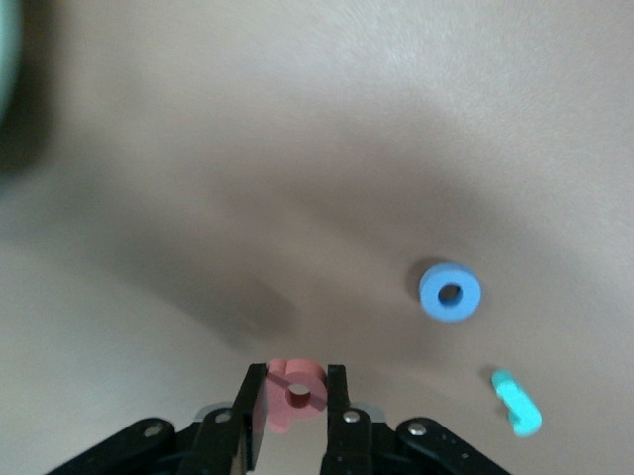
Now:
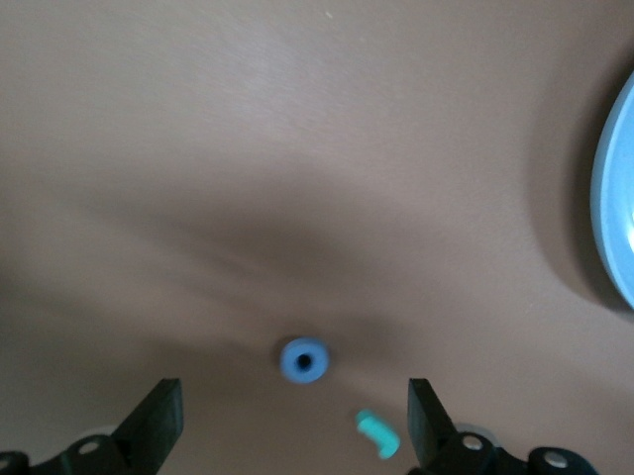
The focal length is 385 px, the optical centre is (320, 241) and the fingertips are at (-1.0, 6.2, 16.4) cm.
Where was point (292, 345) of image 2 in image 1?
[434, 272]
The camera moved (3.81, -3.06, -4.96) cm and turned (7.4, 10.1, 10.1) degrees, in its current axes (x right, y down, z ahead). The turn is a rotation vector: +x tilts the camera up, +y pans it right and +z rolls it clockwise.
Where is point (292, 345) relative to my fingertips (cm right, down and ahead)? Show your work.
In image 1: (434, 272)
Lens distortion: small
Corrected for the turn = (434, 272) rotated by (-7.4, -10.1, -10.1) degrees = (372, 306)
Parallax in x = 372 - 292 = 80 px
Pixels from centre = 372 - 320 = 52 px
Depth = (focal length · move right - pixels from centre · move ahead) / parallax = (385 · 3.81 - 52 · (-4.96)) / 80 = (1466.85 - (-257.92)) / 80 = 1724.77 / 80 = 21.6 cm
Right of the camera = (x - centre x) · depth / focal length = (292 - 320) · 21.6 / 385 = -1.6 cm
Down from the camera = (y - centre y) · depth / focal length = (345 - 241) · 21.6 / 385 = 5.8 cm
From the fingertips = (right, down, depth) - fingertips = (-1.6, 5.8, 21.6) - (-1.0, 6.2, 16.4) = (-0.6, -0.4, 5.2) cm
Would closing now pinch that exact spot? no
